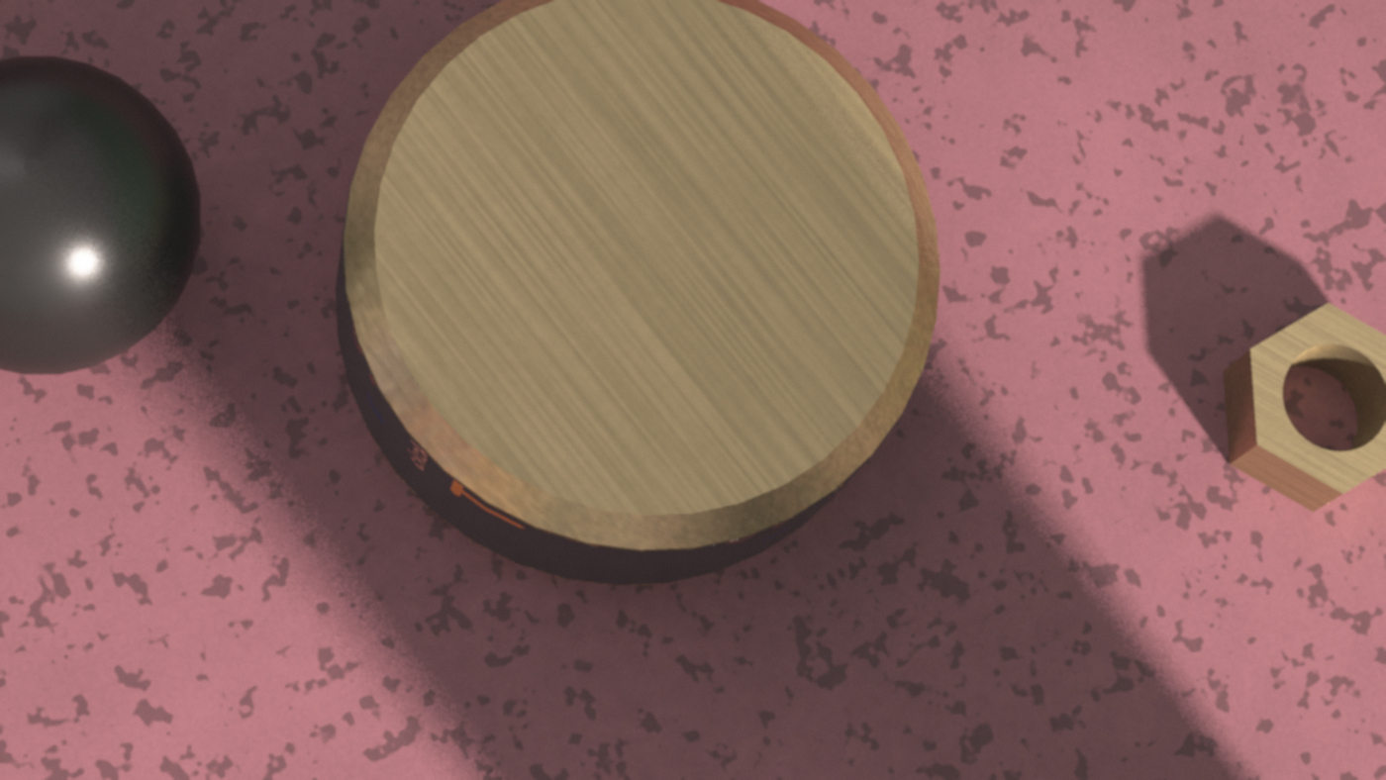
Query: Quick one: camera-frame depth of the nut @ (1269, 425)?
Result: The nut @ (1269, 425) sits about 18.8 inches away.
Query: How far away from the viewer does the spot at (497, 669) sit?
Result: About 18.3 inches.
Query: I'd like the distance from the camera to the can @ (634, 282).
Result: Estimated at 17.5 inches.
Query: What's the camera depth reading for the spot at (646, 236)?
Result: Depth: 17.6 inches.
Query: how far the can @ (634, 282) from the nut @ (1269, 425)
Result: That's roughly 4.0 inches.
